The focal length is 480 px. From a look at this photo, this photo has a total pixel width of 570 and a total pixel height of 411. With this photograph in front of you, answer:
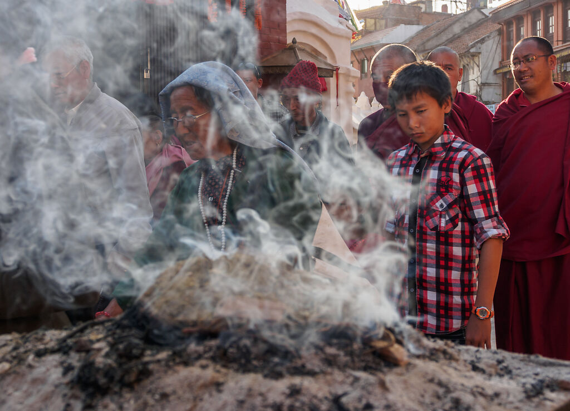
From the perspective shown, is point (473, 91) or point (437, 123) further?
point (473, 91)

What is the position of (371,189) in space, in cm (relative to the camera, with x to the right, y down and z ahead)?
(58, -11, 321)

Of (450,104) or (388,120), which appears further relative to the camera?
(388,120)

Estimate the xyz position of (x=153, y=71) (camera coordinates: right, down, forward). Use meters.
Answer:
(-1.69, -1.72, 6.11)

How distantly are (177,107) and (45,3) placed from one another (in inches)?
119

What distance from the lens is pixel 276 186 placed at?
221 centimetres

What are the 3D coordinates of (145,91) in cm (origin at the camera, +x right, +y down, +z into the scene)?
(-175, -142, 597)

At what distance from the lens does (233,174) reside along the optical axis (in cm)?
227

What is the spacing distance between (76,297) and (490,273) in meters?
2.01

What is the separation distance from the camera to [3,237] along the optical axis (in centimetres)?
225

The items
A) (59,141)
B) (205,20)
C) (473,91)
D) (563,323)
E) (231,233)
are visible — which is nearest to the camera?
(231,233)

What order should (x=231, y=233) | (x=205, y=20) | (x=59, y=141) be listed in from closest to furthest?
(x=231, y=233), (x=59, y=141), (x=205, y=20)

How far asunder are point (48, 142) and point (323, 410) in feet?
6.81

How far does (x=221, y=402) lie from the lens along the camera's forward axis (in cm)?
118

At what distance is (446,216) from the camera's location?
225cm

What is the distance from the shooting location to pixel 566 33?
19781 millimetres

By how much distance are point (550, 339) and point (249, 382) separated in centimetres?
265

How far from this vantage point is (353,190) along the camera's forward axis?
3.60 metres

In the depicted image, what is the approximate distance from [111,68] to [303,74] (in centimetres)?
259

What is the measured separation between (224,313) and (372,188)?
74.9 inches

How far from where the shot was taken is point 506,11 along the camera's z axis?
73.6 feet

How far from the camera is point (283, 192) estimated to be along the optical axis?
2213 mm

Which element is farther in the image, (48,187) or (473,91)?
(473,91)
